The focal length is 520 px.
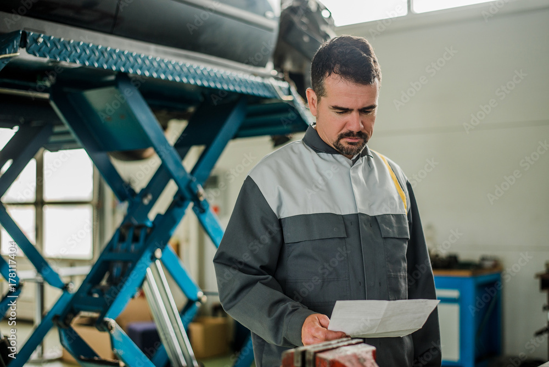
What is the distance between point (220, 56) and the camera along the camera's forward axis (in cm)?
290

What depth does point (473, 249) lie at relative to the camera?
571 cm

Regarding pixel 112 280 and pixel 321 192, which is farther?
pixel 112 280

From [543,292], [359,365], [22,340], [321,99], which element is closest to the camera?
[359,365]

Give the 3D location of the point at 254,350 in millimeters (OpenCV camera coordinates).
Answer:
(-66, 548, 1696)

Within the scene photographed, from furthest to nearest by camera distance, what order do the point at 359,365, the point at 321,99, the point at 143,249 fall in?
the point at 143,249, the point at 321,99, the point at 359,365

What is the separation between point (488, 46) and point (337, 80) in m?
4.70

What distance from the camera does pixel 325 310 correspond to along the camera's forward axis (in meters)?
1.61

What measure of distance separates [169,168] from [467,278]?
3390mm

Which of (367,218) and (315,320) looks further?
(367,218)

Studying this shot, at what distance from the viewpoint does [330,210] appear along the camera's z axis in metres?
1.66

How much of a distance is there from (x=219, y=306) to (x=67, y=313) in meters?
4.35

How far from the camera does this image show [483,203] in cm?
568

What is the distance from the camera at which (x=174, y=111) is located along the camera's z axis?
141 inches

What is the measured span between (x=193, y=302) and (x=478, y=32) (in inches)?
173

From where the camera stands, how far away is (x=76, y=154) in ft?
28.6

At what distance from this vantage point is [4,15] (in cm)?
204

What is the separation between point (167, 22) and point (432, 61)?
420 cm

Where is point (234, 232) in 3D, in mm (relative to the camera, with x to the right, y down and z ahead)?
(-123, 152, 1591)

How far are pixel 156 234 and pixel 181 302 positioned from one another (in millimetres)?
5218

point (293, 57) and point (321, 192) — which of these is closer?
point (321, 192)

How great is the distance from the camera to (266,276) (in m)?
1.57

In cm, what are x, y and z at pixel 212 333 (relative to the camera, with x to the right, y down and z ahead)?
(-78, 187, 646)
